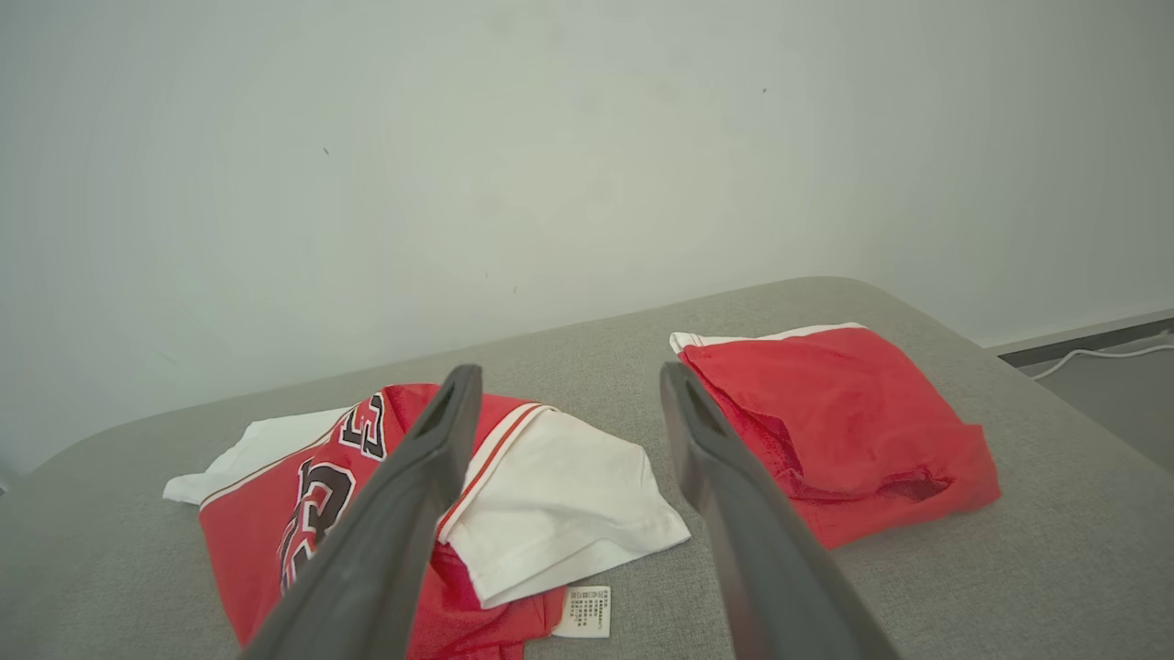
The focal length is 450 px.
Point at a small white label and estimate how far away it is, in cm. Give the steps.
Position in the image: (584, 621)
Endpoints: (562, 611), (609, 611)
Size in the image = 609 - 562 = 47 px
Physical size ≈ 2.4 cm
Depth = focal length × physical size / size in the image = 450 × 2.4 / 47 = 23.0 cm
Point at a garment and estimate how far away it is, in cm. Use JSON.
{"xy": [878, 464], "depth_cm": 22.2}
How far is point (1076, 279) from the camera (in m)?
0.704
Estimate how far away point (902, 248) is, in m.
0.659
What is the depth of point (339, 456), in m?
0.270
